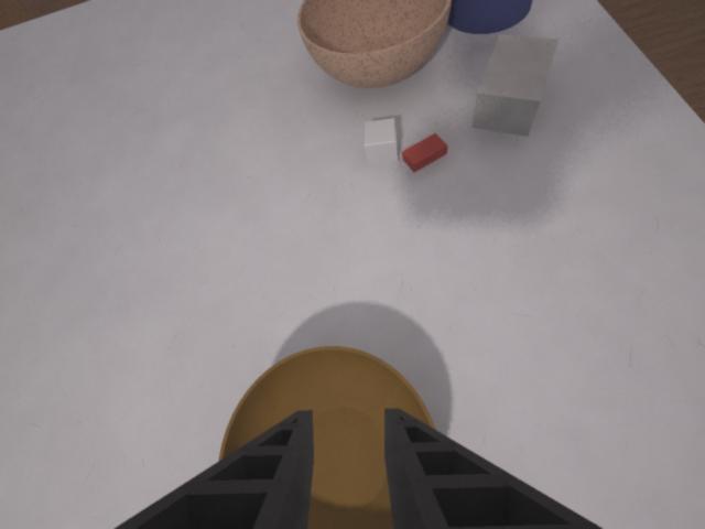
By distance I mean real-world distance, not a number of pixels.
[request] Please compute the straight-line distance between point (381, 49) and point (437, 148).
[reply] Around 7 in.
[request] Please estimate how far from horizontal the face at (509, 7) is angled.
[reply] Around 90°.
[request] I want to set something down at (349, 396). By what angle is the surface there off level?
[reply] Around 30°.
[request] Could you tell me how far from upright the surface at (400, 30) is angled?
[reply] Around 49°.
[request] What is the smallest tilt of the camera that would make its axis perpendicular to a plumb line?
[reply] Around 63°.
